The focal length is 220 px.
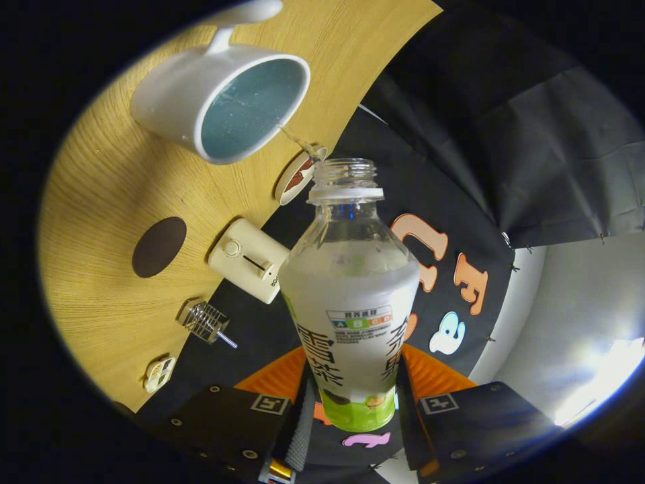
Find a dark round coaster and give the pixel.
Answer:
(158,247)

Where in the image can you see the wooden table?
(116, 188)

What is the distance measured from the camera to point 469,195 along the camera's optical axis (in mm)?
958

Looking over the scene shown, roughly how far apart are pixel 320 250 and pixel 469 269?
1.075 m

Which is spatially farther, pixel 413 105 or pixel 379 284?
pixel 413 105

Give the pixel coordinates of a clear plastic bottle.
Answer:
[351,296]

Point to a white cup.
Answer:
(217, 101)

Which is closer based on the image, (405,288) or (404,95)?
(405,288)

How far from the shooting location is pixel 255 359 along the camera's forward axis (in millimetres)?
564

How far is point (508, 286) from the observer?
100.7 cm

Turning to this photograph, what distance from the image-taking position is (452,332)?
776 millimetres

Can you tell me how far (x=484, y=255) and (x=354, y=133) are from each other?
96.2cm

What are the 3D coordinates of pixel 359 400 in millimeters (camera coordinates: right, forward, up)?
(16, 91, -101)

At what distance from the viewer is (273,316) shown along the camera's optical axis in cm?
61.1

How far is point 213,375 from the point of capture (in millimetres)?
514

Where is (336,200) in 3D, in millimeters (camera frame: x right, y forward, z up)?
(5, 82, 18)

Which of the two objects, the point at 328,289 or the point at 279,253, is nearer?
the point at 328,289

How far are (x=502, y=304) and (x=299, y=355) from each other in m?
1.445

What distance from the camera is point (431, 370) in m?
0.083

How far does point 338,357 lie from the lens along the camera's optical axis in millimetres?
81

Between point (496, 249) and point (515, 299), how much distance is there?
0.518 m
